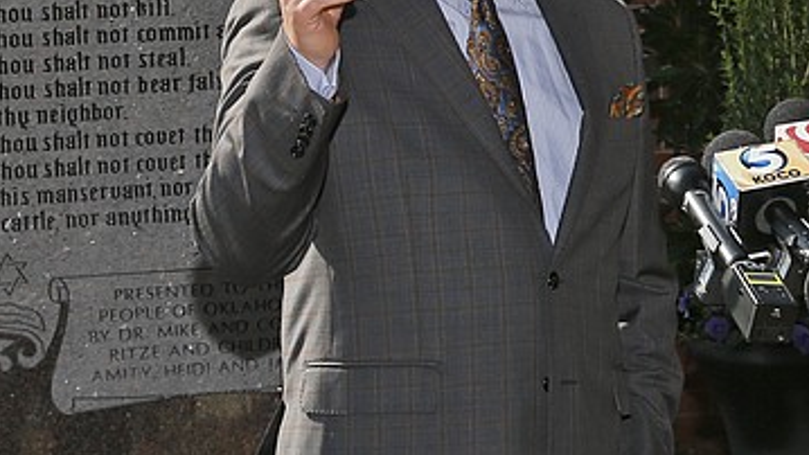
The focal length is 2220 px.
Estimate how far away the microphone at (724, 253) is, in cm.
249.0
